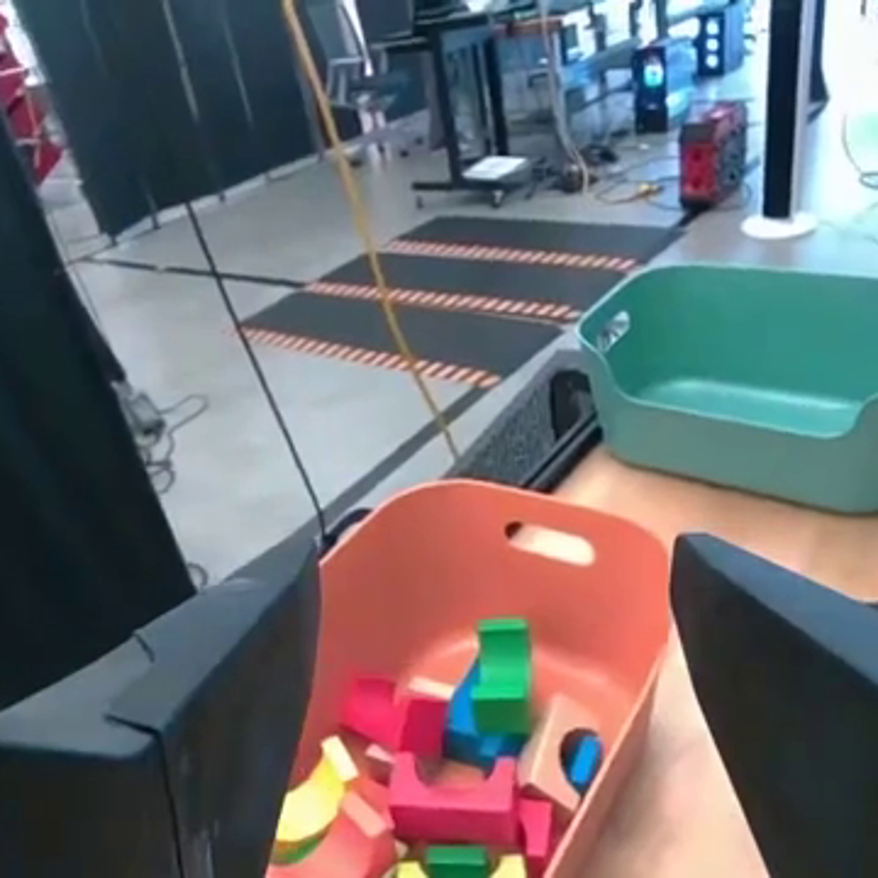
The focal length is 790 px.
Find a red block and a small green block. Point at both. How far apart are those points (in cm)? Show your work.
Red block: pixel (467, 815), depth ≈ 36.9 cm
Small green block: pixel (503, 718), depth ≈ 42.7 cm
Gap in the image plane ≈ 3.5 cm
Depth gap = 42.7 - 36.9 = 5.8 cm
Straight-line distance = sqrt(gap in the image plane^2 + depth gap^2) = sqrt(3.5^2 + 5.8^2) = 6.8 cm
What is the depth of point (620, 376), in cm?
72.8
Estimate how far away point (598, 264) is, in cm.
337.5
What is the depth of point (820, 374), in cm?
69.3
